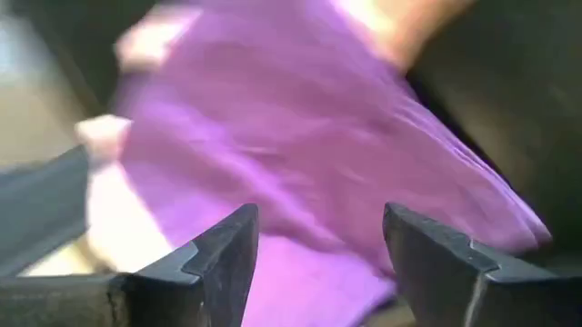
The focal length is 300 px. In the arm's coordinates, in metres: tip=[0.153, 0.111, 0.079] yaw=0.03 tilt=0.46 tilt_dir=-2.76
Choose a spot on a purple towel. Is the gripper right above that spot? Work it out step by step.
Purple towel: at (309, 146)
Spot straight below the gripper: (372, 135)
Offset right in the picture ≈ -0.037 m
Offset up in the picture ≈ -0.013 m
Picture right, in the arm's axes = (cos(yaw), sin(yaw)) = (cos(0.03), sin(0.03)) = (1.000, 0.030)
Picture up, in the arm's axes = (-sin(yaw), cos(yaw)) = (-0.030, 1.000)
Move = offset right × picture right + offset up × picture up = -0.037 × (1.000, 0.030) + (-0.013) × (-0.030, 1.000) = (-0.037, -0.014) m
Goal = tip + move = (0.153, 0.111) + (-0.037, -0.014) = (0.116, 0.097) m
Distance to move = √((-0.037)² + (-0.014)²) = 0.040 m
Lined up (within 0.02 m)? 0.040 ≥ 0.02, so no
